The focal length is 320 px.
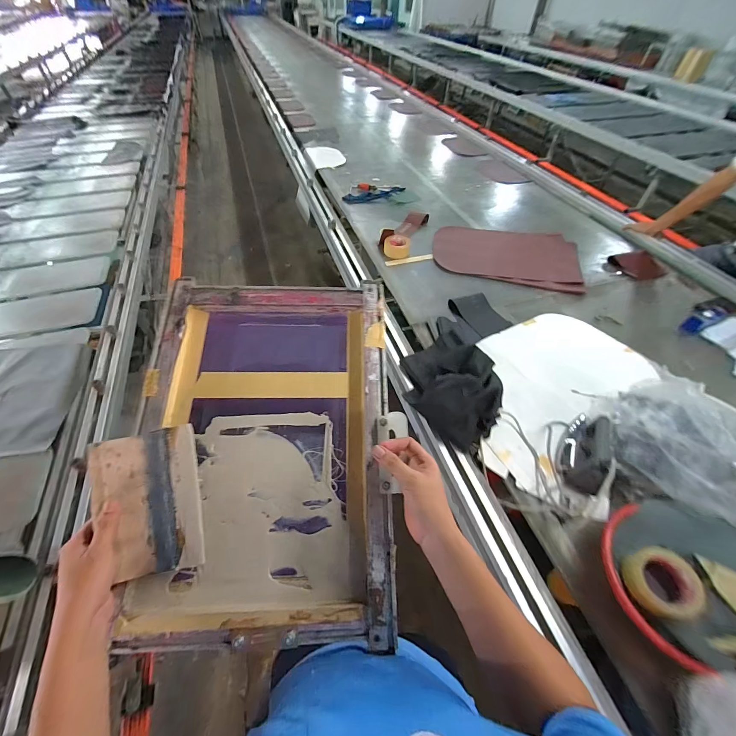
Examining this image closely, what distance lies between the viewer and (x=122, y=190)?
171.5cm

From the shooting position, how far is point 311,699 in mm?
325

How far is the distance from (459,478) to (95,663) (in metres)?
0.65

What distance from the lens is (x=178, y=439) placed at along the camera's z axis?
0.46 m

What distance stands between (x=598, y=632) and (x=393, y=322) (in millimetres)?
889

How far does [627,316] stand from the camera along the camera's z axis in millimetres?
1127

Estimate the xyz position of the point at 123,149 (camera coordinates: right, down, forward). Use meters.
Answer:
(-1.479, -1.321, 1.964)

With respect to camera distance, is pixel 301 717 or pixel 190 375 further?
pixel 190 375

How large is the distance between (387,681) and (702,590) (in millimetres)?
580

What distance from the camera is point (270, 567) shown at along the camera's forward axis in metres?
0.46

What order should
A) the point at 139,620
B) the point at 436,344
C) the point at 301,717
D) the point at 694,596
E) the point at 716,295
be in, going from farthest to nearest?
the point at 716,295 > the point at 436,344 > the point at 694,596 > the point at 139,620 > the point at 301,717

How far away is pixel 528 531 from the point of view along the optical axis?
2.342ft

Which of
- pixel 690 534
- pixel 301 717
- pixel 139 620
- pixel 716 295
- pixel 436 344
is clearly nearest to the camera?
pixel 301 717

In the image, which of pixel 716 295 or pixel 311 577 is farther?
pixel 716 295

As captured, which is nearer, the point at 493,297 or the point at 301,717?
the point at 301,717

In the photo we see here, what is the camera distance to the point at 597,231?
154.6 cm

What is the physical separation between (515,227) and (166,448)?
210.3 cm

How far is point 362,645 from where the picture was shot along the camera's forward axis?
1.383ft

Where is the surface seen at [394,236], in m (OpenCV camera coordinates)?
(0.113, -0.555, 1.369)

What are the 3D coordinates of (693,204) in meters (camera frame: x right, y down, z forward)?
(1.163, -0.584, 1.158)

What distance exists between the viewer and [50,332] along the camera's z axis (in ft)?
3.62

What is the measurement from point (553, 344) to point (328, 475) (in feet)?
2.94
